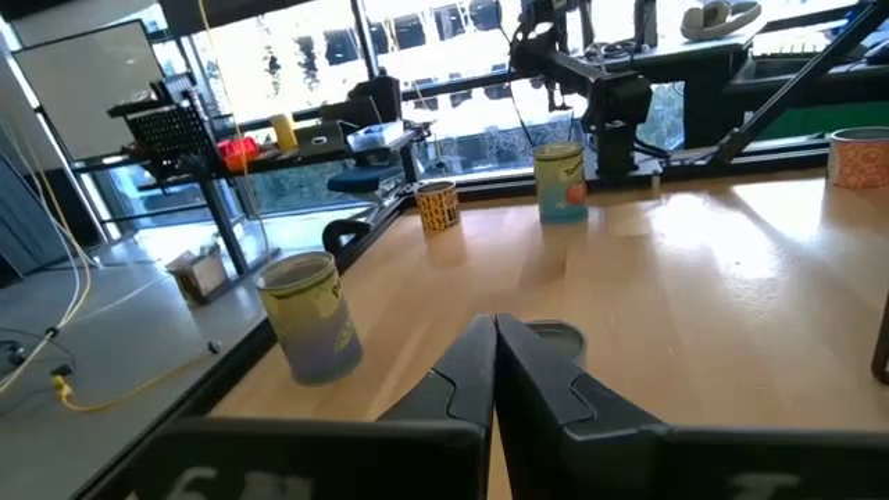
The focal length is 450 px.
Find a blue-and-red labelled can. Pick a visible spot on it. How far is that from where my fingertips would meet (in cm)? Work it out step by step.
Where the fingertips would meet: at (489, 332), depth ~ 11.0 cm
Blue-and-red labelled can: at (560, 179), depth ~ 59.2 cm
Ahead = object depth - fingertip depth = 59.2 - 11.0 = 48.2 cm
Right of the fingertips ~ 13.8 cm
Down from the fingertips ~ -11.7 cm
Total distance = sqrt(ahead**2 + right**2 + down**2) = sqrt(48.2**2 + 13.8**2 + (-11.7)**2) = 51.5 cm
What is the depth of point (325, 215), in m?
3.69
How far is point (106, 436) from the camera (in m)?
1.75
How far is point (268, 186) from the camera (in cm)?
387.8
